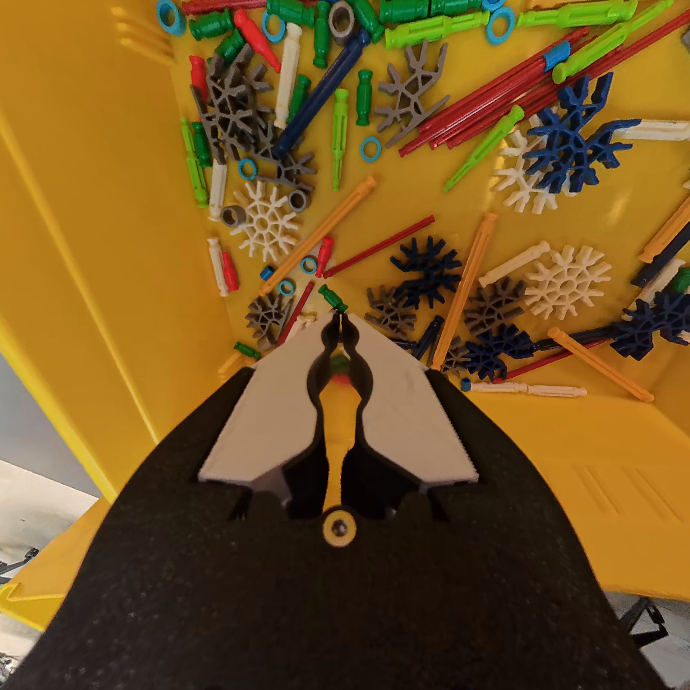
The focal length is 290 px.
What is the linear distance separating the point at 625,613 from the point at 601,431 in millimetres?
2289

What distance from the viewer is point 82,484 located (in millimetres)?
310

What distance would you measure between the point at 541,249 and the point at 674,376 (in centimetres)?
11.3

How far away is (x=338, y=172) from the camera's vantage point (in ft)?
0.437

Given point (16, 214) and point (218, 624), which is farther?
point (16, 214)

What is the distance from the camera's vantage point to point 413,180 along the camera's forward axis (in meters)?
0.135

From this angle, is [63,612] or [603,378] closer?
[63,612]

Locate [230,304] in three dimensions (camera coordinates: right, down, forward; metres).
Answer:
(-0.072, -0.025, 0.181)

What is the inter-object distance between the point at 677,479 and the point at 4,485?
3067 millimetres

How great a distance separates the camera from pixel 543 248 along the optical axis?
13.8 cm

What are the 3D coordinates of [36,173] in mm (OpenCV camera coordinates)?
(-90, -50, 84)

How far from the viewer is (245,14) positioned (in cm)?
11.3

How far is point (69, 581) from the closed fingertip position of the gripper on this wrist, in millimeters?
275

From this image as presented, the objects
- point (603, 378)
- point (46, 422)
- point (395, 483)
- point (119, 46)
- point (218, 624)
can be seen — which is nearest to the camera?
point (218, 624)

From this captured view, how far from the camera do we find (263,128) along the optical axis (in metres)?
0.128

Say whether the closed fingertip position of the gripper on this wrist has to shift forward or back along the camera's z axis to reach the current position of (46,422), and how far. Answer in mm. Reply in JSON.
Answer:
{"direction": "forward", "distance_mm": 114}

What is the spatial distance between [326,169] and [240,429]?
12.4 centimetres

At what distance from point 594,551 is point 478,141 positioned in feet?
0.573

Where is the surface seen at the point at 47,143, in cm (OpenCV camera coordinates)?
(-8.9, -6.0, 8.6)

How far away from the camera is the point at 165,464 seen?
0.067 m

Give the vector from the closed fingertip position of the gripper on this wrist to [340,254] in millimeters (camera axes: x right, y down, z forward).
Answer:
(-2, -34, 4)

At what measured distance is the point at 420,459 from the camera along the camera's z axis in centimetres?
6.9

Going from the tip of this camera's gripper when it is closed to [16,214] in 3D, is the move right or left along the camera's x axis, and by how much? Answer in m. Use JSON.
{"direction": "left", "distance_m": 0.093}

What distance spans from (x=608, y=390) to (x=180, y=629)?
231 millimetres

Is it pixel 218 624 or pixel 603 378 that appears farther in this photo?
pixel 603 378

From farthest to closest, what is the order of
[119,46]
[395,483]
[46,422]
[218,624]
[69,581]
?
1. [46,422]
2. [69,581]
3. [119,46]
4. [395,483]
5. [218,624]

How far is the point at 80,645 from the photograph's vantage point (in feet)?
0.135
